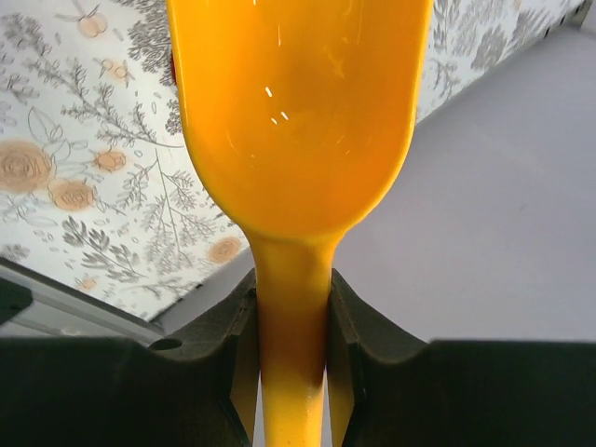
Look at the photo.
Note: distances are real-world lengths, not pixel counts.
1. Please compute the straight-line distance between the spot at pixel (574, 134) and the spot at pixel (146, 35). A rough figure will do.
50 cm
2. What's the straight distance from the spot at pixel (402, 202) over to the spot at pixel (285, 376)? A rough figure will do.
39 cm
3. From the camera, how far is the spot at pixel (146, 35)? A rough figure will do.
23 cm
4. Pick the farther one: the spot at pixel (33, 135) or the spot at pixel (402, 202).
the spot at pixel (402, 202)
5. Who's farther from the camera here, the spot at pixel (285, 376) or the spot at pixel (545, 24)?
the spot at pixel (545, 24)
